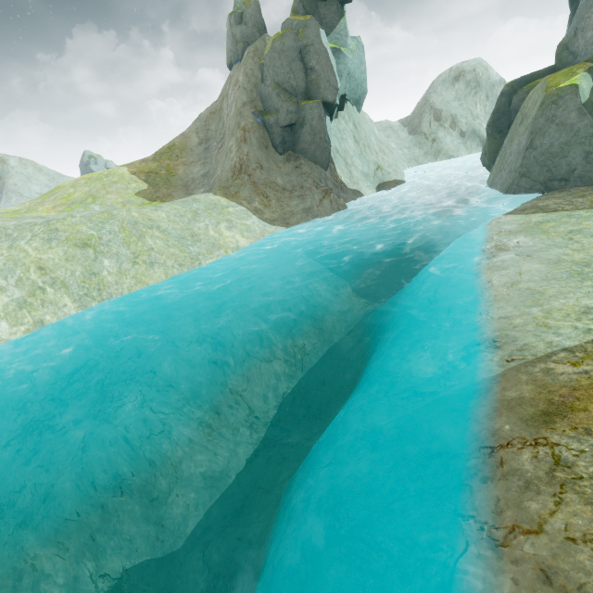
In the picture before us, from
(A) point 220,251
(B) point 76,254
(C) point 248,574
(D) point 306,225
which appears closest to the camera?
(C) point 248,574

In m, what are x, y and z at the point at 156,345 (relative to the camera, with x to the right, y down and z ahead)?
(-6.34, 2.20, 13.40)

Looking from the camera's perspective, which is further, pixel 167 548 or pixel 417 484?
pixel 167 548

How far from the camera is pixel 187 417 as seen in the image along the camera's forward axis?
1175 centimetres

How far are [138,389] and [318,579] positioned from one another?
9.37 meters

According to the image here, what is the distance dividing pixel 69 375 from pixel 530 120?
1022 inches

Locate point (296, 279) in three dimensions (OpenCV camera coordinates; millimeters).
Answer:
(-28, -1048, 18125)

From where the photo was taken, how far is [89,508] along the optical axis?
945cm

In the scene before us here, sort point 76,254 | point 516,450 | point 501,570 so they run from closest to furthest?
point 501,570
point 516,450
point 76,254

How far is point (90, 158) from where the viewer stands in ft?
202

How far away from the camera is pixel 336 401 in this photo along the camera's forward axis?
13758 mm

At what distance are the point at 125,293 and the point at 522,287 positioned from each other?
53.2 feet

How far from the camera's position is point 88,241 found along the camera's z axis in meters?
15.5

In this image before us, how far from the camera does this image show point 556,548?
305 centimetres

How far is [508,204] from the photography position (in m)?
18.1

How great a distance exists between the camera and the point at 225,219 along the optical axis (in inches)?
810

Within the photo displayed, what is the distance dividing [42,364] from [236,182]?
1764 cm

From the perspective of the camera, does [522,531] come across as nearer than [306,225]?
Yes

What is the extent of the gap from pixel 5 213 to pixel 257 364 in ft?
79.4

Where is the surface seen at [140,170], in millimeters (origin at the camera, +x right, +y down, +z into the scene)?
(-14711, -11830, 27938)

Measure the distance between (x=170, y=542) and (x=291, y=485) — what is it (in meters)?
5.41

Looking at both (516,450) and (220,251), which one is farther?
(220,251)

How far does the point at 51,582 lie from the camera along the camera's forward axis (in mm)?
8664
